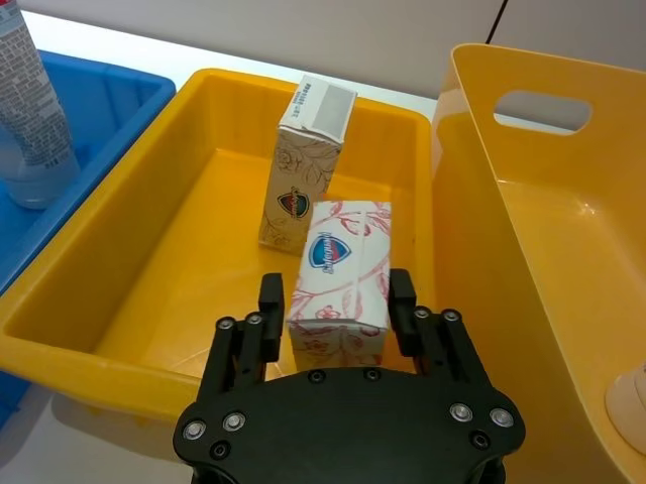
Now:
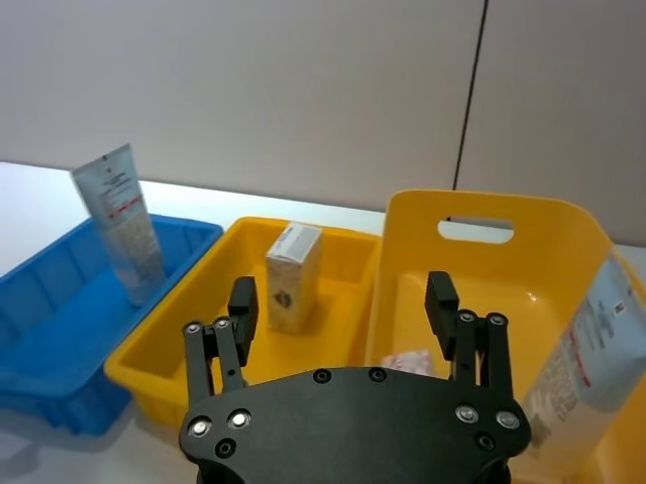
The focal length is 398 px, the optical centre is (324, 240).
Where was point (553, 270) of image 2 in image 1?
[624, 175]
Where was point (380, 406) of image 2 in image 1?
on the gripper
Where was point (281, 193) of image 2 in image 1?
[244, 47]
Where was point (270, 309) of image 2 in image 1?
[266, 217]
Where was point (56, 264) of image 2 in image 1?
out of view
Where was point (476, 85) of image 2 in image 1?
out of view
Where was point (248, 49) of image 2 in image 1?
out of view
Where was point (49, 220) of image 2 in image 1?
out of view
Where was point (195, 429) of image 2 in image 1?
on the gripper
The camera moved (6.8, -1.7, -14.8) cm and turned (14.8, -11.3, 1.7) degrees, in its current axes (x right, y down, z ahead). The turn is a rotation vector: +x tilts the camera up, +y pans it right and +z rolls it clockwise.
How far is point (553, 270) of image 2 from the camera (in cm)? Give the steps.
Same point in image 1: (624, 175)
Lens distortion: small
Without the rotation = (624, 175) rotated by (-14.8, 11.3, -1.7) degrees = (764, 264)
Disparity in x = 764 - 553 = 211 px
Pixels from centre = 764 - 324 = 440 px
Depth = (focal length · move right - pixels from centre · move ahead) / disparity = (398 · 6.8 - 440 · (-14.8)) / 211 = (2706.4 - (-6512)) / 211 = 9218.4 / 211 = 43.7 cm
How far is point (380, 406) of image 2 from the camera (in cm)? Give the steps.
Same point in image 1: it moves with the camera, so can't triangulate
Depth by eye ≈ 10.9 cm
